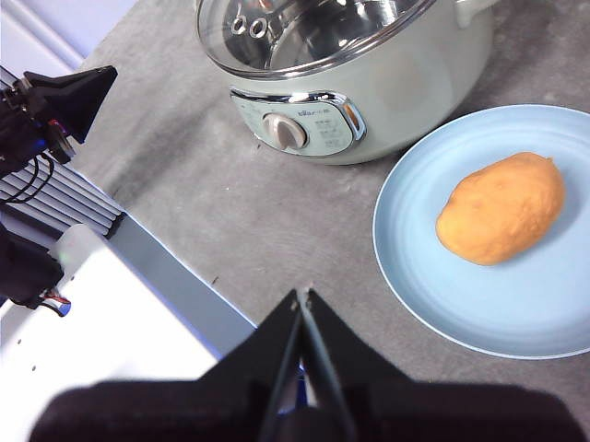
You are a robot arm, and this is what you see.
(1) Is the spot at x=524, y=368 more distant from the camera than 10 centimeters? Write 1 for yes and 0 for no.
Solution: 1
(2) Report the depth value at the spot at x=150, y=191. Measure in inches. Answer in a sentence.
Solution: The depth of the spot at x=150, y=191 is 20.2 inches.
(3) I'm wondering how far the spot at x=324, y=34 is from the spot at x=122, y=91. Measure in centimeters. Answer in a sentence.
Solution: The direct distance between the spot at x=122, y=91 and the spot at x=324, y=34 works out to 36.1 centimeters.
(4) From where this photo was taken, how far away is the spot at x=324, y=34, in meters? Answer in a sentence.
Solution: Seen from the camera, the spot at x=324, y=34 lies at a depth of 0.450 meters.
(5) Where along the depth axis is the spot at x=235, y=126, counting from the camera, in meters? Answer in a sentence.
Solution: The depth of the spot at x=235, y=126 is 0.503 meters.
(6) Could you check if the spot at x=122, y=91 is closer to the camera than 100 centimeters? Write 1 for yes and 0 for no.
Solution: 1
